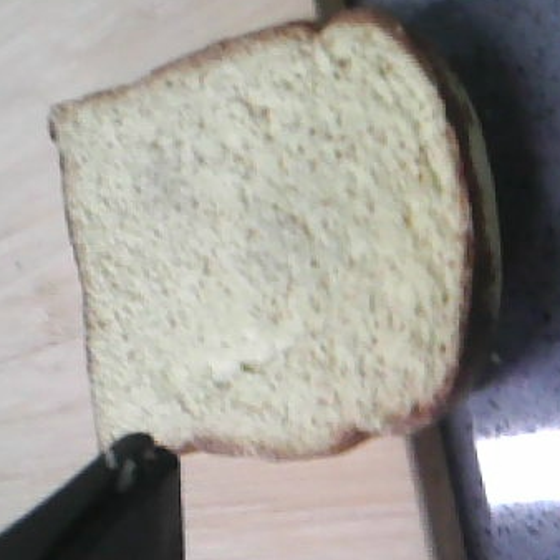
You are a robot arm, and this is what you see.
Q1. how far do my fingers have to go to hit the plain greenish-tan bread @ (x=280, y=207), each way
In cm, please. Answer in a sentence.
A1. The hand-frame displacement from the fingertips to the plain greenish-tan bread @ (x=280, y=207) is 3.2 cm to the left, 0.9 cm up and 10.8 cm forward.

